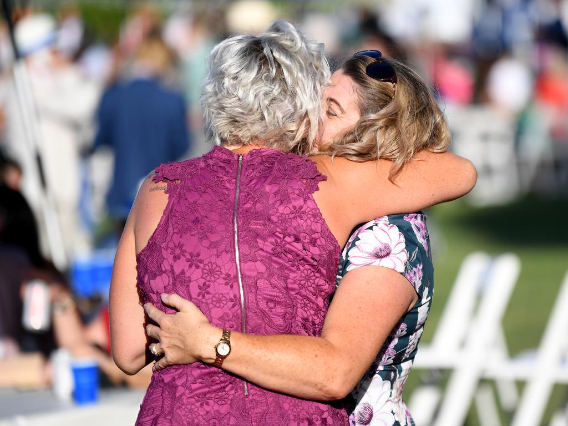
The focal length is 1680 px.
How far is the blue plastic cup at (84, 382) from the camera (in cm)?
707.8
